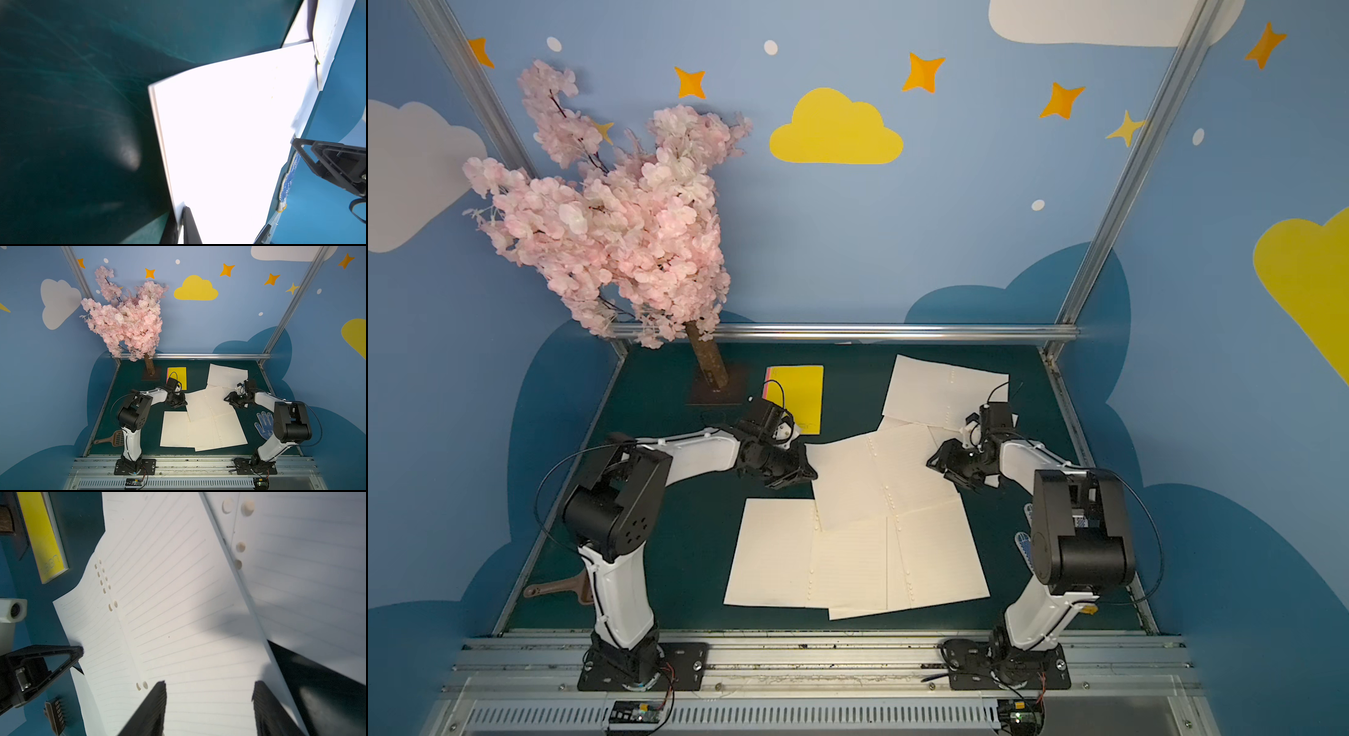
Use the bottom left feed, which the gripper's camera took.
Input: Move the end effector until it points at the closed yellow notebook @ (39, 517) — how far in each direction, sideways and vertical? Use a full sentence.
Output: Aiming the tool tip at the closed yellow notebook @ (39, 517) without moving forward requires 27.2 centimetres to the left and 7.3 centimetres up.
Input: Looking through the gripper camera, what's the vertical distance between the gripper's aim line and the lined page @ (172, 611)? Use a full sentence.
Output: In the end effector frame, the vertical misalignment between the approach axis and the lined page @ (172, 611) is 1.7 centimetres up.
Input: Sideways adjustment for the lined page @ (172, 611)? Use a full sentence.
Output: The arm's lateral step to align the jaws with the lined page @ (172, 611) is 2.7 centimetres to the left.
